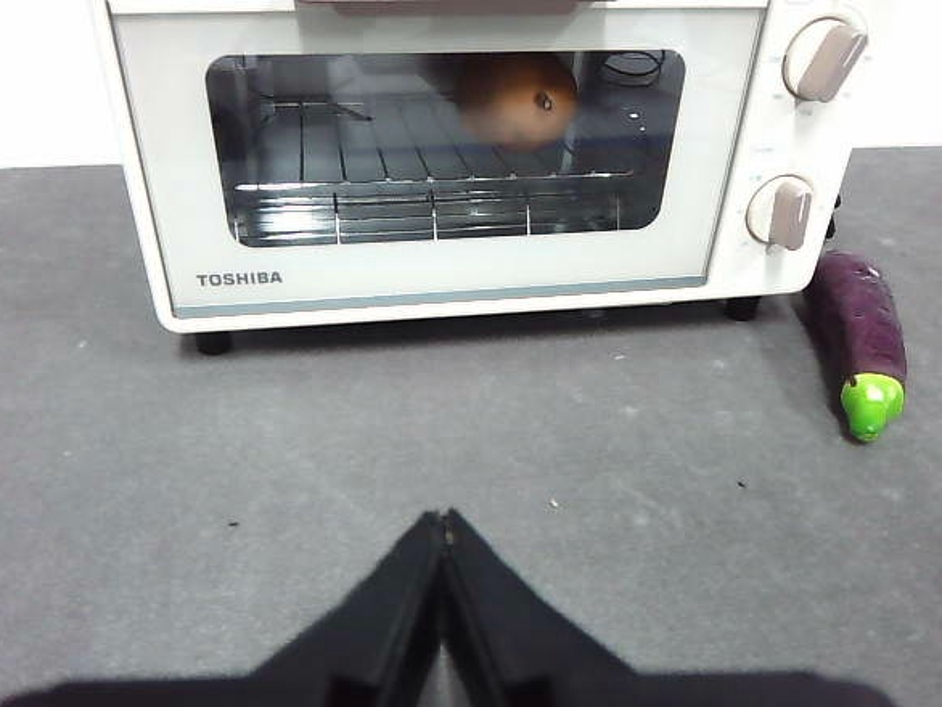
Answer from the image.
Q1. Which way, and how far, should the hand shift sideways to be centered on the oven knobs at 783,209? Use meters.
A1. About 0.177 meters to the right, I think.

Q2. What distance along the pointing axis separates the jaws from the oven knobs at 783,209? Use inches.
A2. Approximately 11.2 inches.

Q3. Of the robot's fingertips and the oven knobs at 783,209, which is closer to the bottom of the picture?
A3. The robot's fingertips are closer to the bottom edge than the oven knobs at 783,209.

